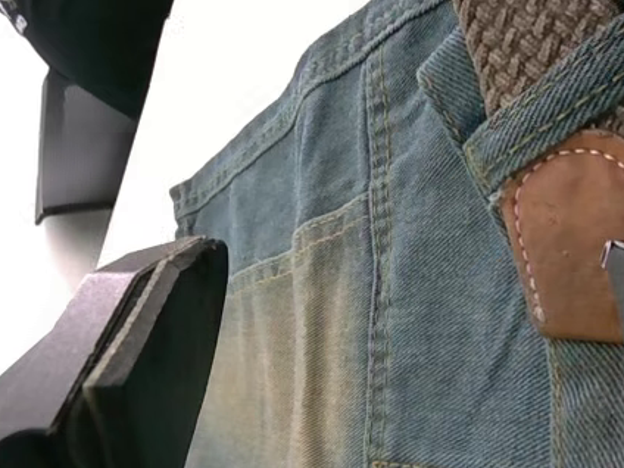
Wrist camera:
Operator: depth of point (75,420)
Answer in a sentence.
Robot: The z-distance from the camera to point (75,420) is 6.3 centimetres.
Operator: Point (274,358) to point (386,25), how far? Tell me briefly.
Robot: Straight-line distance, point (274,358) to point (386,25): 13.9 centimetres.
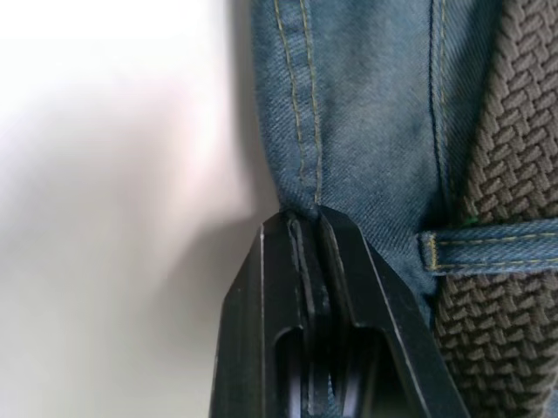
Operator: depth of point (322,392)
Answer in a sentence.
Robot: The z-distance from the camera to point (322,392) is 6.3 centimetres.
Operator: Point (377,62) to point (281,125), how far? Tell me briefly.
Robot: Straight-line distance, point (377,62) to point (281,125): 3.2 centimetres.
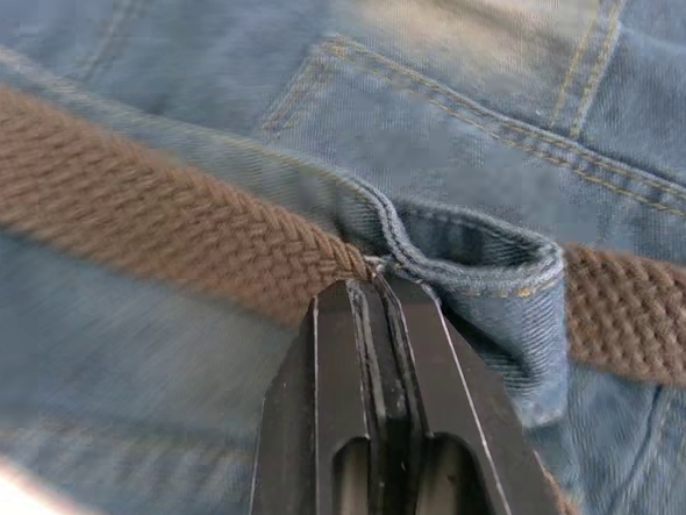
Operator: depth of point (588,95)
Answer in a sentence.
Robot: The z-distance from the camera to point (588,95) is 12.7 centimetres.
Operator: Point (305,195) to point (598,205), how far? Tell me briefly.
Robot: Straight-line distance, point (305,195) to point (598,205): 7.5 centimetres.
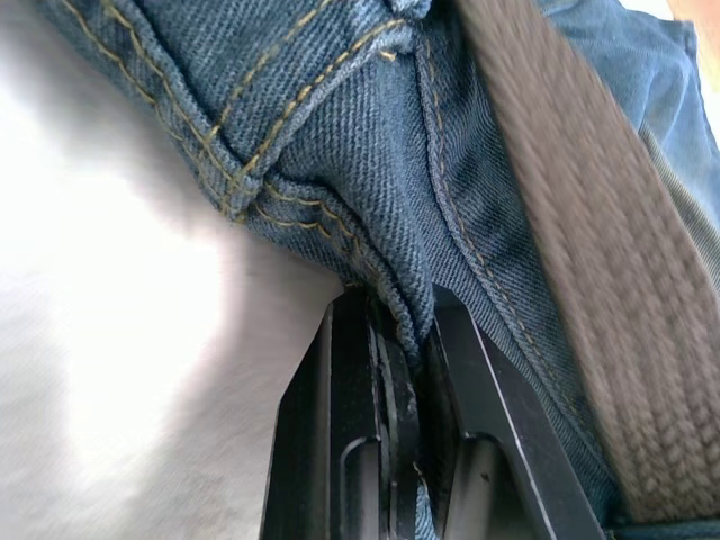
Operator: depth of point (389,448)
Answer in a sentence.
Robot: The z-distance from the camera to point (389,448) is 6.1 centimetres.
Operator: Point (392,27) to point (249,153), how far? Tell me briefly.
Robot: Straight-line distance, point (392,27) to point (249,153): 3.2 centimetres.
